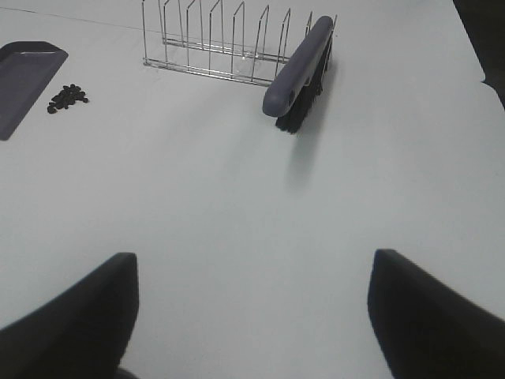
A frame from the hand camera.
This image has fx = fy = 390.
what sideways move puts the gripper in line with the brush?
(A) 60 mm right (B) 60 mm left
A

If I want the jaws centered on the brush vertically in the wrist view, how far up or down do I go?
19 mm up

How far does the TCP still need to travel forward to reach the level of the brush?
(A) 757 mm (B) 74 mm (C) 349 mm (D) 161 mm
C

